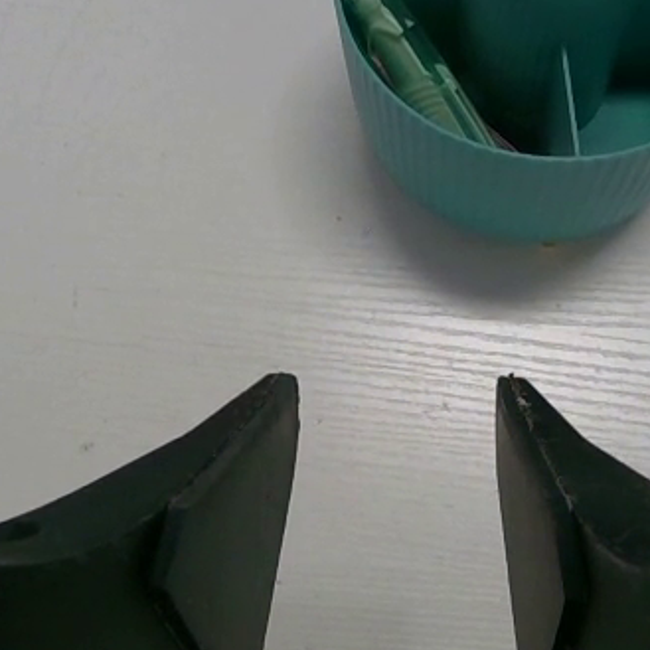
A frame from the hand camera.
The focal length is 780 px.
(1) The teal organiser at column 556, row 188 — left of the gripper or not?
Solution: no
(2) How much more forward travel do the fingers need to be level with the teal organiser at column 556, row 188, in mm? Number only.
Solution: 107
